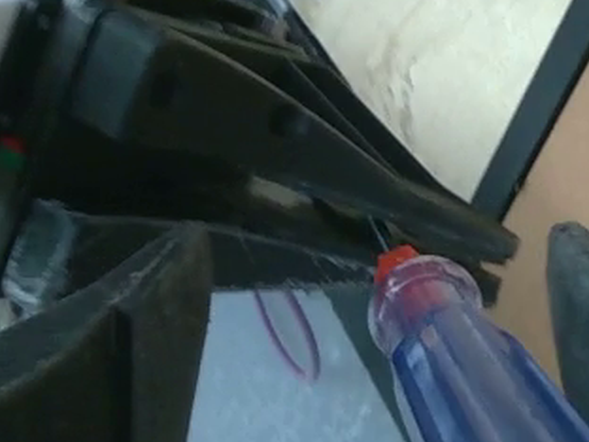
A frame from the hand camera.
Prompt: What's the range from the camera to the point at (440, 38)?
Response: 0.422 m.

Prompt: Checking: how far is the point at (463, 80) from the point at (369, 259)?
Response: 0.233 m.

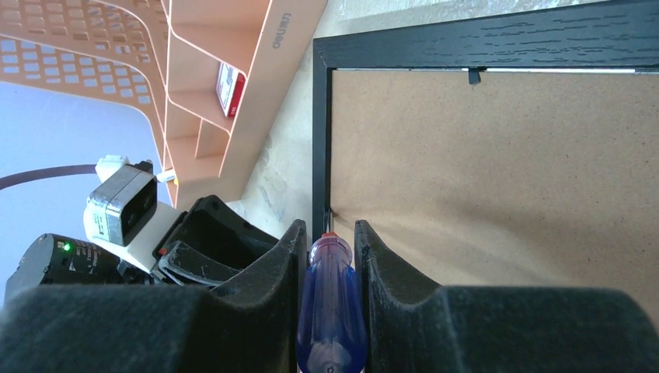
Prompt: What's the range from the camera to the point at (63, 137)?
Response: 0.533 m.

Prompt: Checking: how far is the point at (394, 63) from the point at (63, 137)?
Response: 0.590 m.

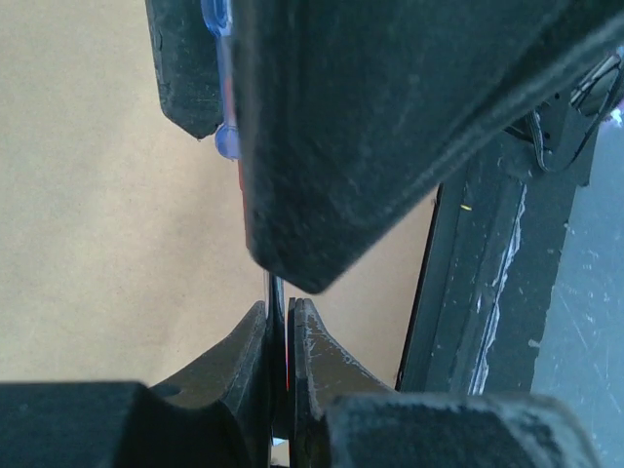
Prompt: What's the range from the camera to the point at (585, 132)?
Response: 0.372 m.

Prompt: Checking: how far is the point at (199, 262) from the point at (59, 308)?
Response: 0.075 m.

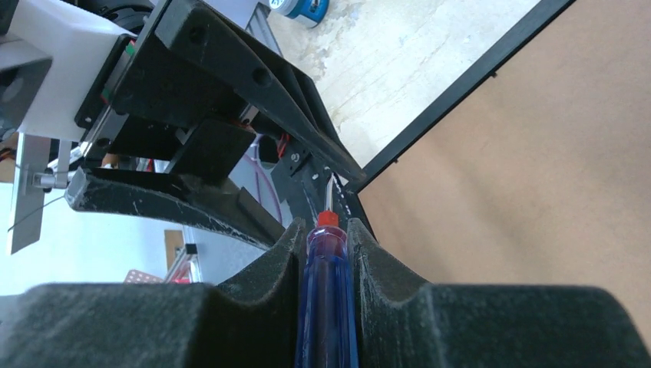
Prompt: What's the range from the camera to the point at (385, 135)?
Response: 0.405 m.

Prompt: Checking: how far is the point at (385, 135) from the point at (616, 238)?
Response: 0.245 m.

